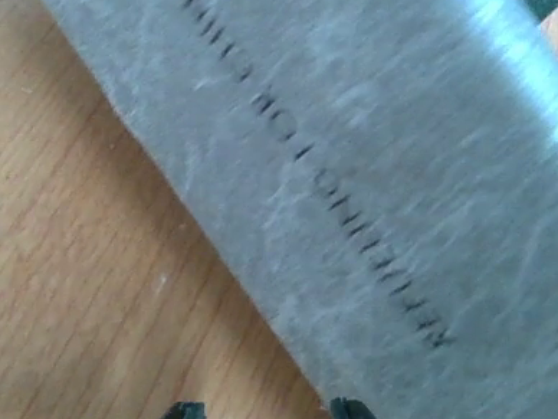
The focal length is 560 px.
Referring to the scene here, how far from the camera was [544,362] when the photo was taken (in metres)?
0.074

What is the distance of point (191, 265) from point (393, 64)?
0.238ft

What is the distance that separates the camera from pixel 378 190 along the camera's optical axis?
0.250 feet

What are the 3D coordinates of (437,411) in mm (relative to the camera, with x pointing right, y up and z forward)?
(24, -31, 85)

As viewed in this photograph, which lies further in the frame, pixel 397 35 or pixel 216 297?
pixel 216 297

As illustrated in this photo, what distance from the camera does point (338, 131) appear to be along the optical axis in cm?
7.5

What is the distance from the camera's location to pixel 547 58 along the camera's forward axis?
66 mm

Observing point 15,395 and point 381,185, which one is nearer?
point 381,185

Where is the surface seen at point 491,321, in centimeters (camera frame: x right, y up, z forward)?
(2.8, -1.5, 7.5)

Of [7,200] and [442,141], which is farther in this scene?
[7,200]

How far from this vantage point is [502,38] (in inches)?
2.52

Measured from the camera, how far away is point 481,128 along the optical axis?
0.066 meters

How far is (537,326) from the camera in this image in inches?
2.85

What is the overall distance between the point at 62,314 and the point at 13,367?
0.043ft

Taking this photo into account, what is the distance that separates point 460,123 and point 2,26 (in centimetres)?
10.3

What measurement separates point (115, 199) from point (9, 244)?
2.4 centimetres

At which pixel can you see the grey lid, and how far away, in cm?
(380, 143), 7.3 cm

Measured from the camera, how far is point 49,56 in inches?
4.93
